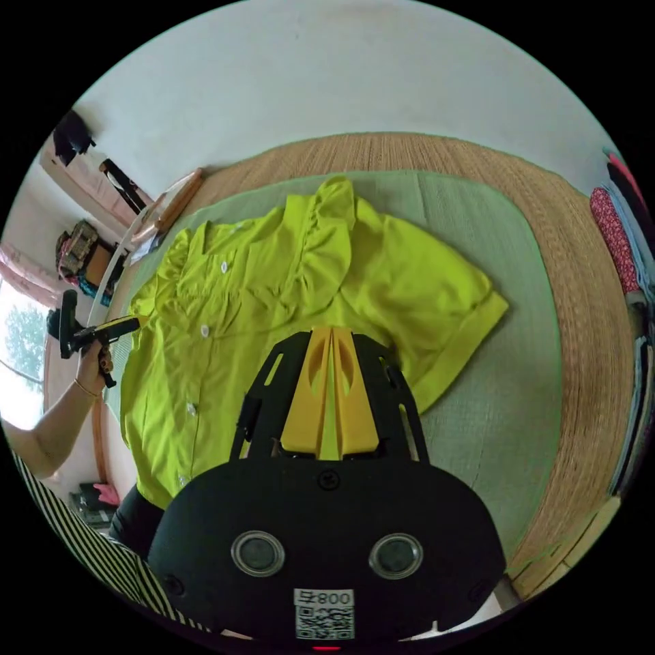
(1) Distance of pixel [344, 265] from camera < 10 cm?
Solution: No.
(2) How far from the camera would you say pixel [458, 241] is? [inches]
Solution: 8.5 in.
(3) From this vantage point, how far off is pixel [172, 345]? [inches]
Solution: 11.4 in.
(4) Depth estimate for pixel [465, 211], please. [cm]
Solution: 22.5 cm.
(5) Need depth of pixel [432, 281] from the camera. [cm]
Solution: 19.9 cm.
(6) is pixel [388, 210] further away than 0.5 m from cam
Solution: No.
